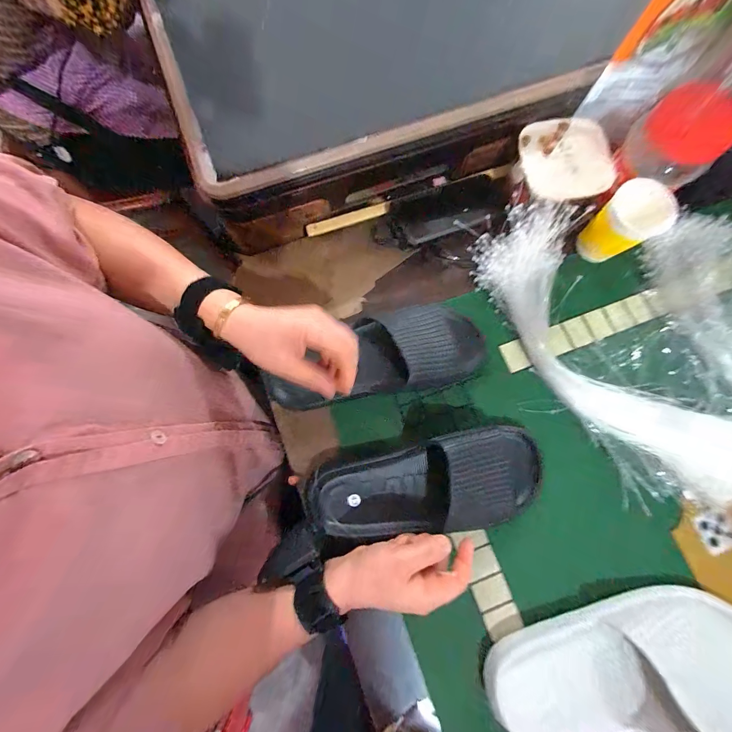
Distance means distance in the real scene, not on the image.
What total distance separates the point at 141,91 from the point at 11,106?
0.709 ft

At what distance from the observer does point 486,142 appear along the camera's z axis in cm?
42.8

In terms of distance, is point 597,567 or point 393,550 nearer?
point 393,550

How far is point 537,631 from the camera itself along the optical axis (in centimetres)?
34.2

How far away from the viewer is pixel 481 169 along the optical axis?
1.544ft

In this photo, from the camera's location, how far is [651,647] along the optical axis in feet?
1.019

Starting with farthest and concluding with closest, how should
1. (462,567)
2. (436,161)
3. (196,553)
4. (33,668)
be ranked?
(436,161) > (462,567) > (196,553) > (33,668)

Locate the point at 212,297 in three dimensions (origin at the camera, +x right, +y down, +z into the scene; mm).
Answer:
(-147, -66, 306)

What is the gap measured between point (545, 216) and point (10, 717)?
554 millimetres

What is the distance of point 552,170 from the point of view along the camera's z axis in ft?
1.345

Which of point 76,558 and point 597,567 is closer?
point 76,558

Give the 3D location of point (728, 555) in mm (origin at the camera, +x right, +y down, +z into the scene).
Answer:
(418, 219, 369)

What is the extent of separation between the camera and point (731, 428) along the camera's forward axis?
36.6cm

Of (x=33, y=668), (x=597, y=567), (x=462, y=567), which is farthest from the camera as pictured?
(x=597, y=567)

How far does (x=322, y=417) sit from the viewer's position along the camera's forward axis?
0.398 metres

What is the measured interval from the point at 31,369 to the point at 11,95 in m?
0.723

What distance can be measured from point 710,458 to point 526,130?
456mm

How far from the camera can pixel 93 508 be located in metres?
0.197

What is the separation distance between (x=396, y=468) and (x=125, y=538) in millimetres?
253

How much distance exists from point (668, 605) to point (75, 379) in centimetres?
57.4

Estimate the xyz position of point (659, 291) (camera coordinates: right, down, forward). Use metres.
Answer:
(0.392, -0.099, 0.428)

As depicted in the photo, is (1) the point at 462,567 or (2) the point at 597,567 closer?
(1) the point at 462,567

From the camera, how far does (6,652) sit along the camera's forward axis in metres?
0.154
